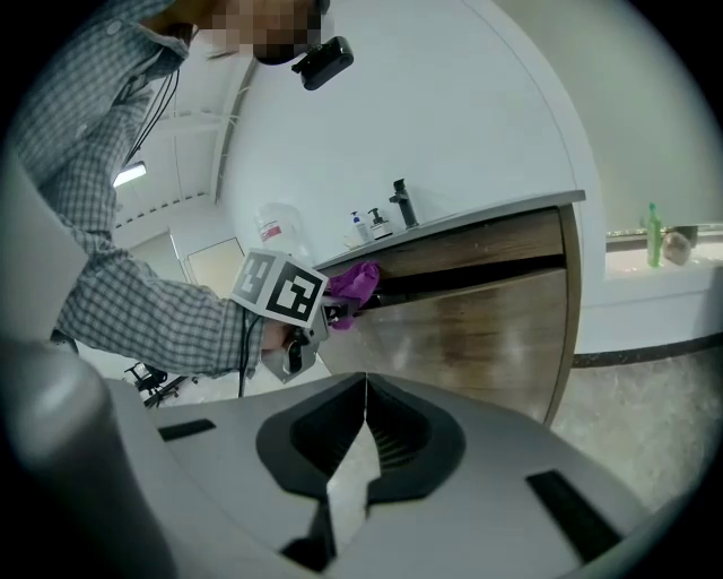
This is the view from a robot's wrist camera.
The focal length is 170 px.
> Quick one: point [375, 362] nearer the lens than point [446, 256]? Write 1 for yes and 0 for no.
0
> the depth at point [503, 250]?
That's 7.2 inches.
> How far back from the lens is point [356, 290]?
I'd estimate 11.5 inches.
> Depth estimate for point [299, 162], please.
Depth: 36.6 inches.
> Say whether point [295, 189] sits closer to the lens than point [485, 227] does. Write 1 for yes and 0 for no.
0
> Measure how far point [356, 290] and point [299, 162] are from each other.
I'd say 44.7 inches.
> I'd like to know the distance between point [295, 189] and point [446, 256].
The distance is about 48.9 inches.
